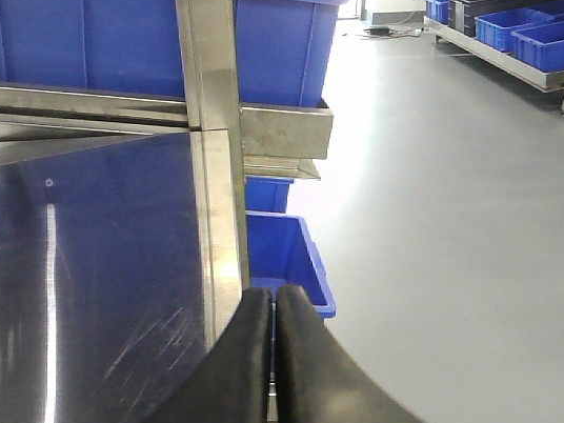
**Question:** camera to the spot at (232, 83) distance pls
(in cm) Return JSON.
**Answer:** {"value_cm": 61.8}

**Question:** camera to the spot at (40, 323) distance pls
(in cm) Return JSON.
**Answer:** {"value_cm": 33.9}

**Question:** camera to the spot at (344, 238) distance pls
(in cm) Return JSON.
**Answer:** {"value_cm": 185.4}

